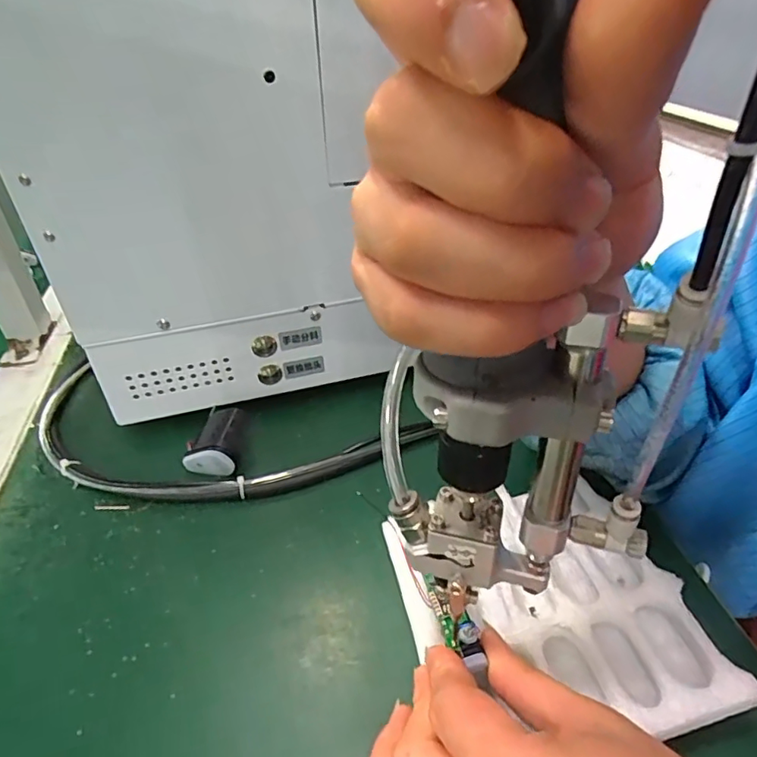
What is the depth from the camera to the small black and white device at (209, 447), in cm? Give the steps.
Edge pixels: (214, 409), (214, 477)
Actual span across the line of sight: about 4.7 cm
Apparent span = 477 - 409 = 68 px
Focal length: about 530 px
Distance from the camera = focal length * actual span / apparent span = 530 * 4.7 / 68 = 36.6 cm
